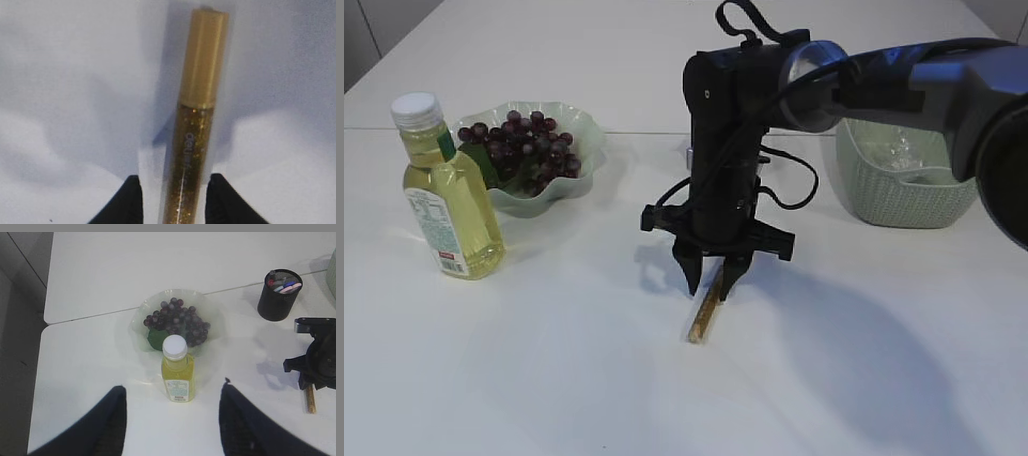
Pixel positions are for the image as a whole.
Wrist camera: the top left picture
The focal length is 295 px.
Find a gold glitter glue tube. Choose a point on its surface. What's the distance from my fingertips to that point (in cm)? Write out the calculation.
Where the fingertips would meet: pixel (172, 183), depth ≈ 12.1 cm
Gold glitter glue tube: pixel (189, 168), depth ≈ 12.0 cm
Ahead = object depth − fingertip depth = 12.0 − 12.1 = -0.1 cm
Right of the fingertips ≈ 0.7 cm
Down from the fingertips ≈ -0.6 cm
Straight-line distance = √(ahead² + right² + down²) = √((-0.1)² + 0.7² + (-0.6)²) = 0.9 cm
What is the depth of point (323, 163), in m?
0.127
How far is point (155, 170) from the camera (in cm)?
13.3
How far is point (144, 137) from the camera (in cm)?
12.6
